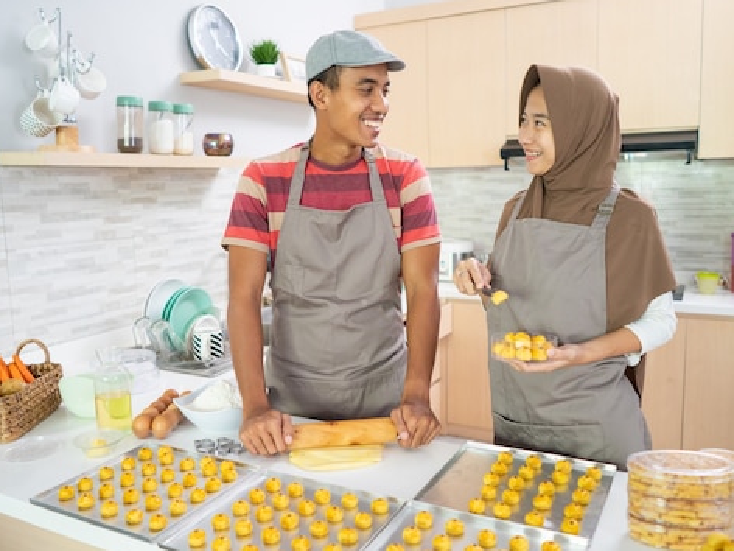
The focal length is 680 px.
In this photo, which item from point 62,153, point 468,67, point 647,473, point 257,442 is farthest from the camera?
point 468,67

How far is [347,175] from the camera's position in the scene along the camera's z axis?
5.94 feet

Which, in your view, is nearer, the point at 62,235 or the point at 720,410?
the point at 62,235

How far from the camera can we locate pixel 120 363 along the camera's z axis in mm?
2046

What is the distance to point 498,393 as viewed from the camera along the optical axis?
5.99 feet

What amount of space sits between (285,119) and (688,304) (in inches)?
85.0

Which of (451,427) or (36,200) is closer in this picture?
(36,200)

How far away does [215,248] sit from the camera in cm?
306

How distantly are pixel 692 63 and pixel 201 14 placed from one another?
2334mm

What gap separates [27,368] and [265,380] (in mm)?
700

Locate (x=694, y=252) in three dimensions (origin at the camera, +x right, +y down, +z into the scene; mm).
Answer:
(1762, -123, 3749)

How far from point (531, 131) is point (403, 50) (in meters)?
2.55

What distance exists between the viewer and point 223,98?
3062 millimetres

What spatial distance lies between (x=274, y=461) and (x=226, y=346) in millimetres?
1064

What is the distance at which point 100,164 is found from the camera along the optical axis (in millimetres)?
2214

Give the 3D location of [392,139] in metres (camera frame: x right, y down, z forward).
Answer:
(0.16, -0.83, 4.17)

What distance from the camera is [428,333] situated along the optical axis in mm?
1776

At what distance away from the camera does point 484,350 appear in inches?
147

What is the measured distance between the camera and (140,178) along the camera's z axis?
2.65 m

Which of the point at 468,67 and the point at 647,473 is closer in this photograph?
the point at 647,473

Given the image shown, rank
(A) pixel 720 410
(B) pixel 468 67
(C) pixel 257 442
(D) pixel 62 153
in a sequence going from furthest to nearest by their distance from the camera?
(B) pixel 468 67
(A) pixel 720 410
(D) pixel 62 153
(C) pixel 257 442

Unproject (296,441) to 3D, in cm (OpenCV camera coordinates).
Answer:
(-15, 36, 150)

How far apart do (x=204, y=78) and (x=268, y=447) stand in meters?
1.80
